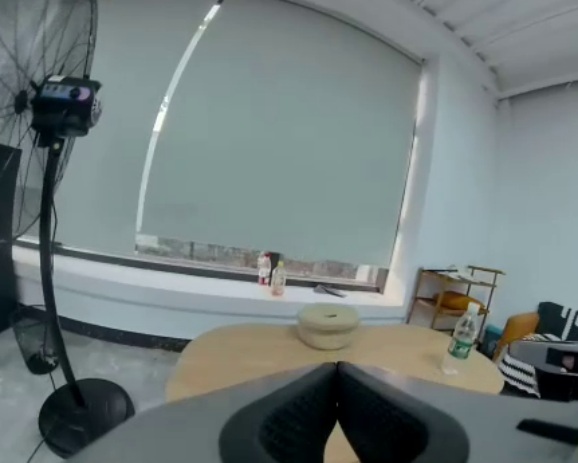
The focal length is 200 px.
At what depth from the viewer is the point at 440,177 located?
141.5 centimetres

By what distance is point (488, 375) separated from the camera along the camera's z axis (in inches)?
14.84

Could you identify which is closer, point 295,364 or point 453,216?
point 295,364

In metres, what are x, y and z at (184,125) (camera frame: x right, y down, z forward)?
(-0.712, -0.708, 1.295)

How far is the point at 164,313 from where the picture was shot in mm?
1123

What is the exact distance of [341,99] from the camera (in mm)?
1465

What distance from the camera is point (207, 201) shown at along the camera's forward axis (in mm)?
1345

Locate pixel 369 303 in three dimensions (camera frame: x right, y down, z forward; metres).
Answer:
(0.582, 0.532, 1.350)

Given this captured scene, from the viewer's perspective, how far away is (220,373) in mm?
431

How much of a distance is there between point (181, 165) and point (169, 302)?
0.84m

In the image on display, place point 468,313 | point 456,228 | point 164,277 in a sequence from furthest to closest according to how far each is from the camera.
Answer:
1. point 456,228
2. point 164,277
3. point 468,313

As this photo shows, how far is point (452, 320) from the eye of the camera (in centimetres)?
140.8

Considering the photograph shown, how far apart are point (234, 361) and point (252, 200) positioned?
1061 millimetres

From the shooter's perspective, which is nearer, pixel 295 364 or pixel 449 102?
pixel 295 364

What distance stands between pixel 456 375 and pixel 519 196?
223.6cm

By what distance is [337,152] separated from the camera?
4.858 feet

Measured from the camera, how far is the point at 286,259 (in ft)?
5.12

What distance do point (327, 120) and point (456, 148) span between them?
1218 mm

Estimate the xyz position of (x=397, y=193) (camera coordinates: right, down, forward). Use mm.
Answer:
(914, -349, 1592)

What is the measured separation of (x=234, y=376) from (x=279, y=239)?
104.6 cm

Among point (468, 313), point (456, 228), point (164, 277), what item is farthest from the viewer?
point (456, 228)

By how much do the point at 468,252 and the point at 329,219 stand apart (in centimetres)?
149.6

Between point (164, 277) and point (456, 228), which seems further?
point (456, 228)
